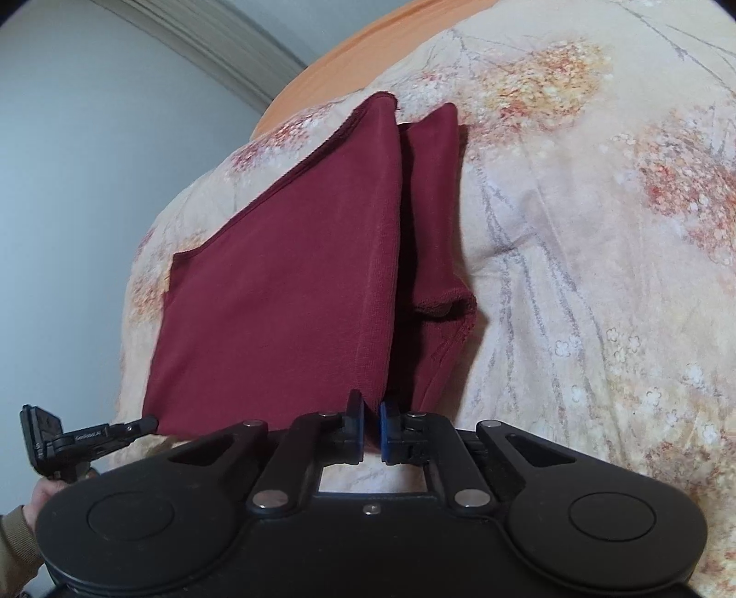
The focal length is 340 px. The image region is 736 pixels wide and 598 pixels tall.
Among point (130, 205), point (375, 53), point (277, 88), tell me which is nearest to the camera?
point (375, 53)

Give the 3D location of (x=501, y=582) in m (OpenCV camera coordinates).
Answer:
(0.018, 0.038, 0.036)

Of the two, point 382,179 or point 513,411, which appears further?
point 382,179

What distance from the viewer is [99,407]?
108.2 centimetres

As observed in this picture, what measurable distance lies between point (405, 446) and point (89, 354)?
1.589 m

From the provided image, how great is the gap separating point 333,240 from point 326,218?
2.6 centimetres

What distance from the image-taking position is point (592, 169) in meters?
0.158

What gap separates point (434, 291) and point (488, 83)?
21.3 cm

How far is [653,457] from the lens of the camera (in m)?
0.096

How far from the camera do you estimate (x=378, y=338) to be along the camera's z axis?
14.8 cm

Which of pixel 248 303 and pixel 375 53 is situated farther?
pixel 375 53

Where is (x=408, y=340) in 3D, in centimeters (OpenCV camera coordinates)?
(1.9, 1.2, 17.7)

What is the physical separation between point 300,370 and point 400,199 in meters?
0.120

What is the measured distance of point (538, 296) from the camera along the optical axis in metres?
0.162

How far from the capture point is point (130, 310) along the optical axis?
592mm

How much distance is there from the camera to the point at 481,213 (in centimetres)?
19.3

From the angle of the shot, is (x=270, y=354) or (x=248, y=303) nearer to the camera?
(x=270, y=354)

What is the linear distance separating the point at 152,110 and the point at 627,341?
235.3 centimetres

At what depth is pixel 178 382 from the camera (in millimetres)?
324

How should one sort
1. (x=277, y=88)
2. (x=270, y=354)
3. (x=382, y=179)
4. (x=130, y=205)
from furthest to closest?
(x=277, y=88)
(x=130, y=205)
(x=270, y=354)
(x=382, y=179)

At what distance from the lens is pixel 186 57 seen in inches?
66.08

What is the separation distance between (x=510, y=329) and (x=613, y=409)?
68 mm

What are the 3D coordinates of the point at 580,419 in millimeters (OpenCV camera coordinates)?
(89, 44, 124)
